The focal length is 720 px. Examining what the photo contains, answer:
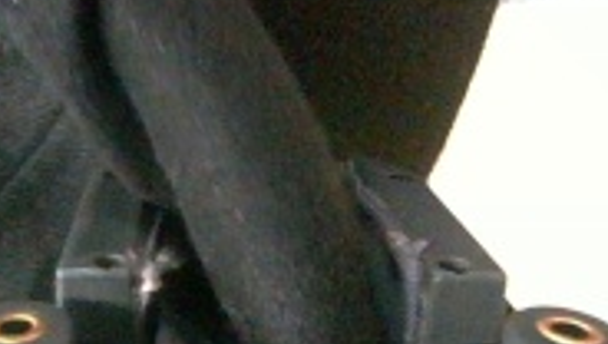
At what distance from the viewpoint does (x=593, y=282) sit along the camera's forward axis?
43.0 centimetres

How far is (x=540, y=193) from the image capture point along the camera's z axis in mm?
483

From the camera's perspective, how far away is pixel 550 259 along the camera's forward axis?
0.46 metres

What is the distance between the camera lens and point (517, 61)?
55.3cm

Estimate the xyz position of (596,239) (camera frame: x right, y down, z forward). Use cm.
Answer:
(16.3, 3.9, 44.4)

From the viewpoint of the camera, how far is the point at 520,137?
516mm

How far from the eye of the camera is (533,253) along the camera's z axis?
0.46 meters

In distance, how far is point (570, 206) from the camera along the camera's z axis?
46.5 centimetres

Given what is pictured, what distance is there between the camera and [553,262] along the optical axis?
0.45 m

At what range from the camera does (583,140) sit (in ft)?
1.58
